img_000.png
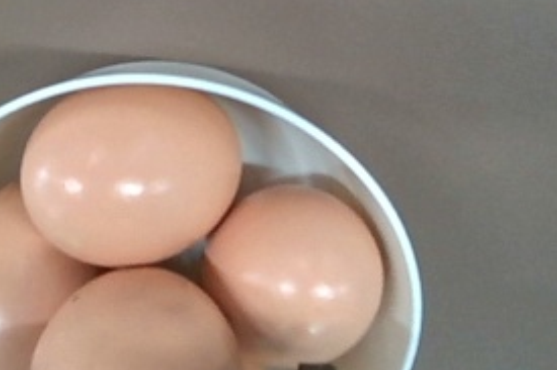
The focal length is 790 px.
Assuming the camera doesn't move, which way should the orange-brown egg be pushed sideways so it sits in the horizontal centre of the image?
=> right
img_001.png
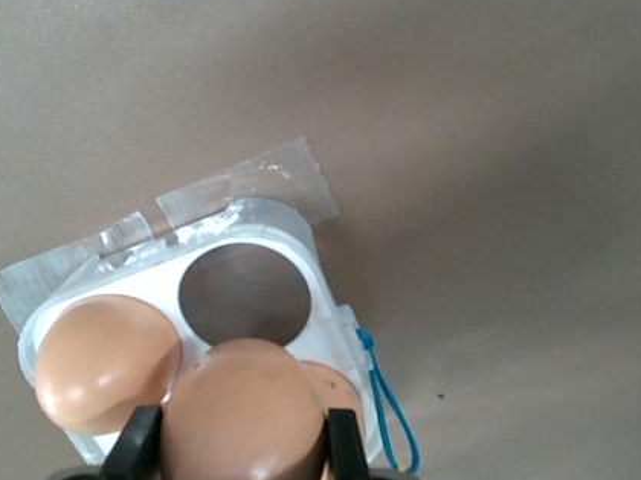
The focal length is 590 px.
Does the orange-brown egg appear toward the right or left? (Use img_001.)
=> left
